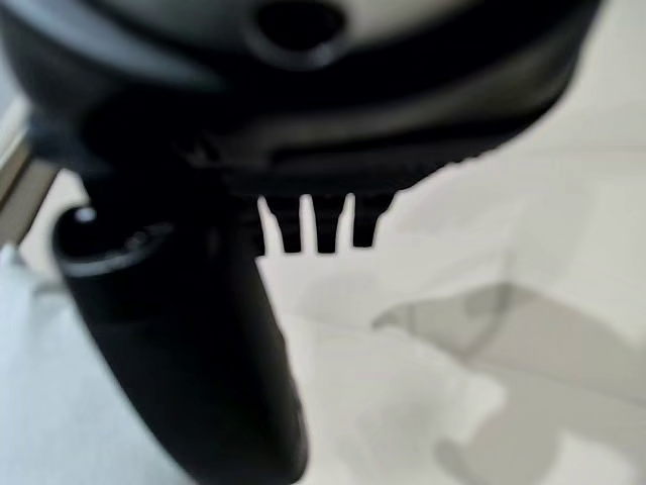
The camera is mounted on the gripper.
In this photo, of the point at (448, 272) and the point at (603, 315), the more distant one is the point at (448, 272).
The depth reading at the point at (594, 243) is 20.9 centimetres.
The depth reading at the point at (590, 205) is 21.8 centimetres.
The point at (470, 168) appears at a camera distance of 29.2 centimetres.
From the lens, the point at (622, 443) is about 16.7 centimetres away.
